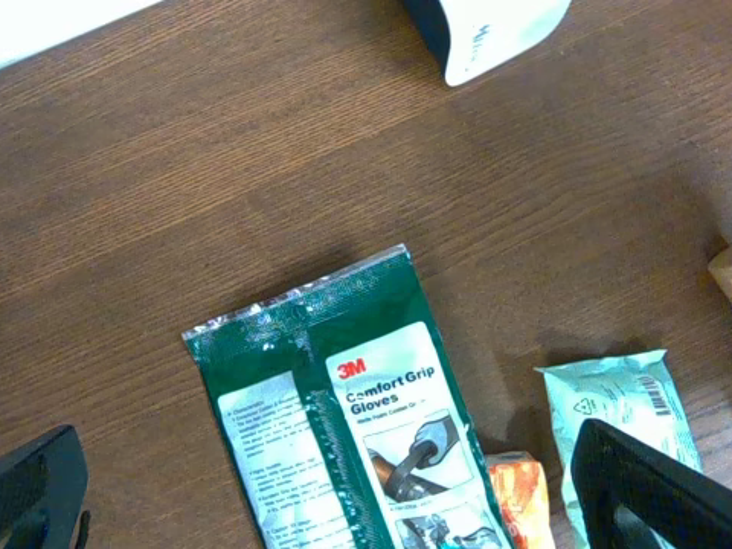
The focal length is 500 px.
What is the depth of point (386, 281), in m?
0.28
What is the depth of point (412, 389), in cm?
26.8
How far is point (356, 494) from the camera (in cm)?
26.8
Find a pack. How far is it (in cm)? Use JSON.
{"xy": [346, 426], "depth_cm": 27.1}
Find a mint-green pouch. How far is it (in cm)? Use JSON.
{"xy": [616, 389], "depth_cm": 27.5}
